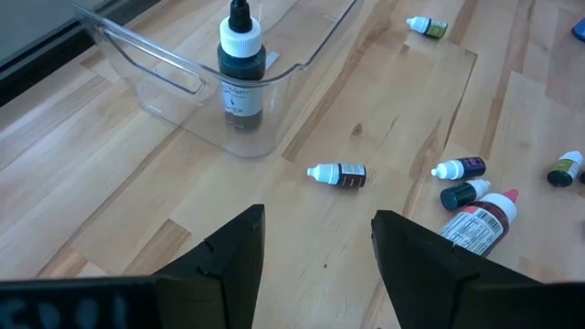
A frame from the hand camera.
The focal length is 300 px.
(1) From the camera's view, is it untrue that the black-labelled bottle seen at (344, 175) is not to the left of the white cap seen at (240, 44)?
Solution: no
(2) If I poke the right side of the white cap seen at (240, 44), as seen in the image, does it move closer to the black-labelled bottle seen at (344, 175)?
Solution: no
